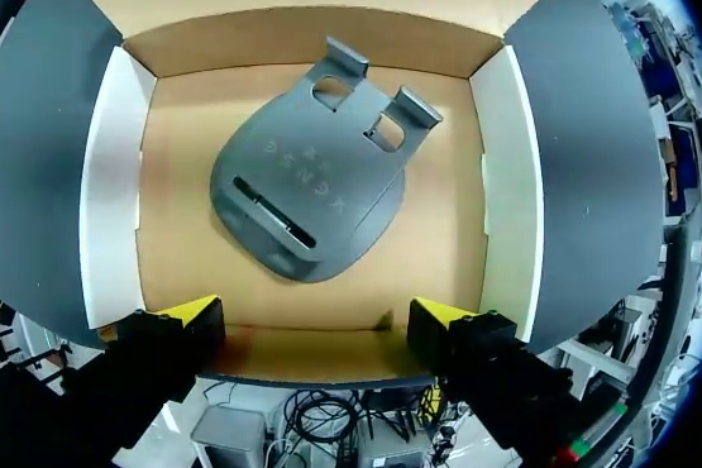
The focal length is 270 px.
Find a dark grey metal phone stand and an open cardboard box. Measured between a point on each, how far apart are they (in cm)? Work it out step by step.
Dark grey metal phone stand: pixel (309, 194), depth ≈ 10.0 cm
Open cardboard box: pixel (113, 199), depth ≈ 10.6 cm
Gap in the image plane ≈ 10.0 cm
Depth gap = 10.6 − 10.0 = 0.6 cm
Distance = √(gap in the image plane² + depth gap²) = √(10.0² + 0.6²) = 10.0 cm
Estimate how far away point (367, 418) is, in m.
0.703
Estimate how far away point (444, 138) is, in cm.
12.2
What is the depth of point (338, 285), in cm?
11.8
